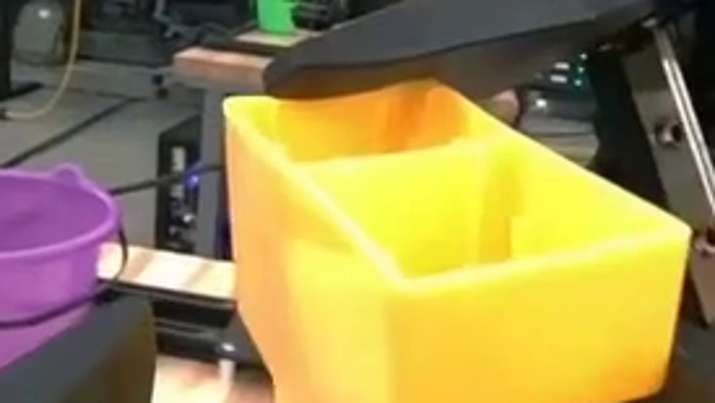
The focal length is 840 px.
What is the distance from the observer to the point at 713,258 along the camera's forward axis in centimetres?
15.4

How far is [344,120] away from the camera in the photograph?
138 mm

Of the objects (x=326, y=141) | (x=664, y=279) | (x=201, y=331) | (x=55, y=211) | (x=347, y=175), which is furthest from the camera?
(x=201, y=331)

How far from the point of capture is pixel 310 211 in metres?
0.104

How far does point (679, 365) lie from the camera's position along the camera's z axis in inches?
3.48

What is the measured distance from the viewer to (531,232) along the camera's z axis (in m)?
0.112

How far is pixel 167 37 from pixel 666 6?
5104 mm

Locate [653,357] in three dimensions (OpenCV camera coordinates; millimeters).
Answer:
(31, 17, 91)

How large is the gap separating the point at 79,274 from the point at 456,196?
449 millimetres

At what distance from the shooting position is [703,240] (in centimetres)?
15.6

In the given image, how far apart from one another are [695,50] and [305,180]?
84mm

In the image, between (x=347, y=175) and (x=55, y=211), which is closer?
(x=347, y=175)

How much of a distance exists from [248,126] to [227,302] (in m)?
0.623

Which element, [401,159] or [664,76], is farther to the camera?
[664,76]

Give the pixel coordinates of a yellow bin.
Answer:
(456, 282)

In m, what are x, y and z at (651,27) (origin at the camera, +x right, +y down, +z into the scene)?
(0.051, -0.030, 0.150)

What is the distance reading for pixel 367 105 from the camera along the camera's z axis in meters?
0.139

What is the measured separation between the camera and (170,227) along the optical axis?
2782 mm
